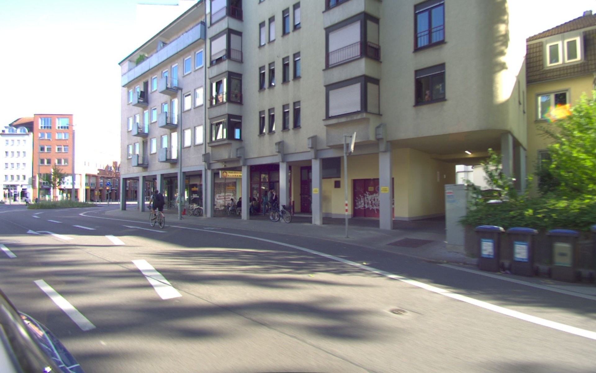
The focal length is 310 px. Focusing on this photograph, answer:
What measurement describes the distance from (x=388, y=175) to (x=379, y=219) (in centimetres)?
383

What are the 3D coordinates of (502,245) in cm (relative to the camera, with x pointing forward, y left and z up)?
(644, -435, -120)

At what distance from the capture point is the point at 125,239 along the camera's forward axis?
36.4ft

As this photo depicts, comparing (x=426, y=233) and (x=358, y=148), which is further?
(x=358, y=148)

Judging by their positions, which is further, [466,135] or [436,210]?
[436,210]

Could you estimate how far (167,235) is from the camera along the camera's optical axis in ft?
41.3

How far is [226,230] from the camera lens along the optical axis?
15.3m

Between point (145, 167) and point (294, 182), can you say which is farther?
point (145, 167)

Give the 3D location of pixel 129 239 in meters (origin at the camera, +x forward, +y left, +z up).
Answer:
(11.15, 5.90, -1.88)

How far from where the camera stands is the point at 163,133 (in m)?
27.0

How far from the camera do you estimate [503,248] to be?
6496 millimetres

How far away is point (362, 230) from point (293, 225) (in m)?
4.26

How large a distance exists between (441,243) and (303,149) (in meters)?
8.40

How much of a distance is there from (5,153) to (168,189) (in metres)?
76.8

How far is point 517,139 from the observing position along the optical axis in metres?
12.6

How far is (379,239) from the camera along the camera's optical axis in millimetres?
10951

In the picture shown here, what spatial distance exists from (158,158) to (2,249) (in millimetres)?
17152

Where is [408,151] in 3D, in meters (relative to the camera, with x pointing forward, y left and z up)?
(15.08, -5.63, 1.62)

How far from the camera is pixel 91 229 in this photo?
15.0 metres

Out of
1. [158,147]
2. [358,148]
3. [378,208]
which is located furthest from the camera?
[158,147]

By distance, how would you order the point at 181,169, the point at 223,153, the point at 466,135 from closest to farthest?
the point at 466,135, the point at 223,153, the point at 181,169

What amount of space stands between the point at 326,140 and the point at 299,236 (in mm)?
5157

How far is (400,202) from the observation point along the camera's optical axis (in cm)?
1527
